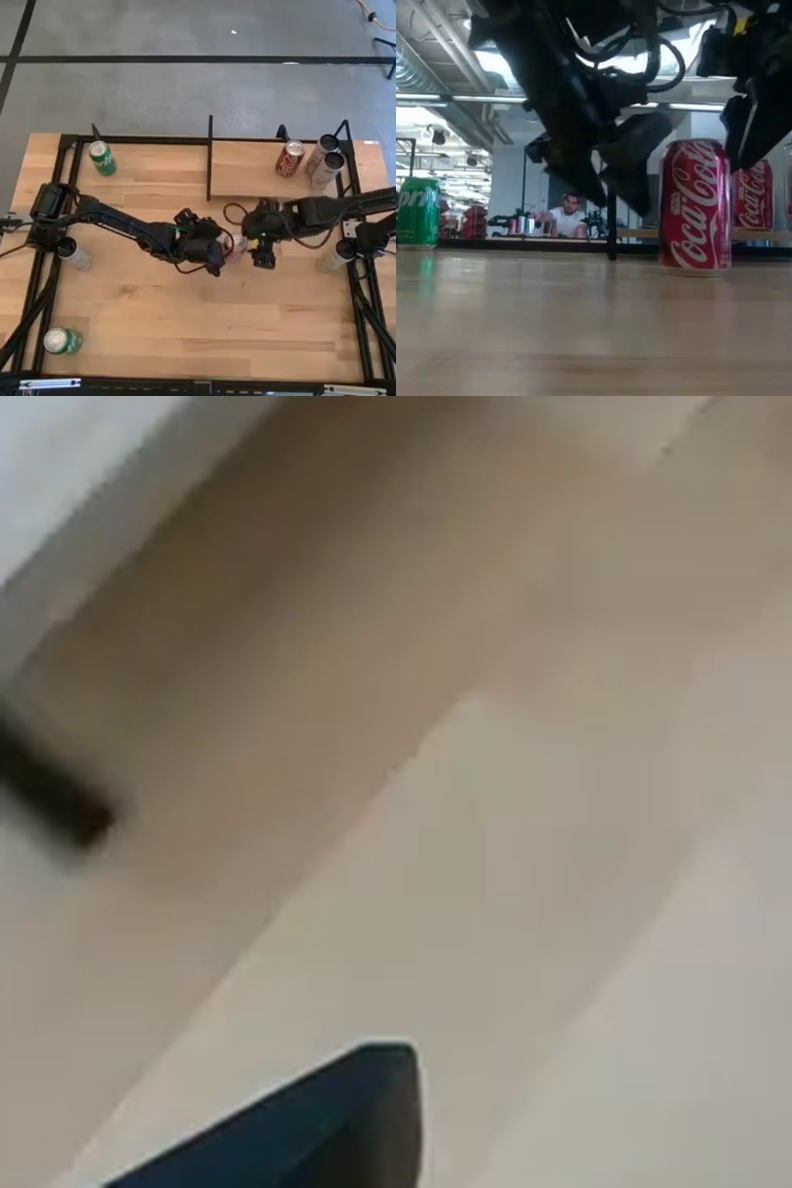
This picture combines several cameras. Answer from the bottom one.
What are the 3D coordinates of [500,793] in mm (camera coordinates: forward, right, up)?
(206, 16, 0)

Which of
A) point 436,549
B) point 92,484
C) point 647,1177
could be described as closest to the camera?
point 647,1177

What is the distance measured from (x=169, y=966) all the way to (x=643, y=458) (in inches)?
4.28

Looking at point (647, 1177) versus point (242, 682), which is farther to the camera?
point (242, 682)

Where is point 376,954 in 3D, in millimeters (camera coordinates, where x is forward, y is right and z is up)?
(202, -2, -23)

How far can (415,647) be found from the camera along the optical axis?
0.737 feet

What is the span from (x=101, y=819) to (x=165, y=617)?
0.128ft

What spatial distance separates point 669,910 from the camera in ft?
0.617

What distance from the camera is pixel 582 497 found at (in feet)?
0.747

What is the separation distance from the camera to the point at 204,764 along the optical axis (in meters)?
0.228

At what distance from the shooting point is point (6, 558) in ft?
0.649

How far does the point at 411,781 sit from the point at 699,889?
0.048 meters

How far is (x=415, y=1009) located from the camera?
19.5 centimetres

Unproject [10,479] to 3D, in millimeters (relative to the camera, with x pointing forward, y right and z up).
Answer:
(205, -50, 42)

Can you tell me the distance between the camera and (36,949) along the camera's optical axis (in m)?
0.222

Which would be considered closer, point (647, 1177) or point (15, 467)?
point (647, 1177)

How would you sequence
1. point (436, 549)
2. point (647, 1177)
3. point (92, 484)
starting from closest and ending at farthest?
point (647, 1177)
point (92, 484)
point (436, 549)

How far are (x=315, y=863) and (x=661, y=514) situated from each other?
3.01 inches

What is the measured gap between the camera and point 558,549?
8.84 inches

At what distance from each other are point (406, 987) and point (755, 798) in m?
0.055

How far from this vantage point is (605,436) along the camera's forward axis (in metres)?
0.232

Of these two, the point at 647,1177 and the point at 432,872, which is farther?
the point at 432,872

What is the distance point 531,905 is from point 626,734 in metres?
0.030
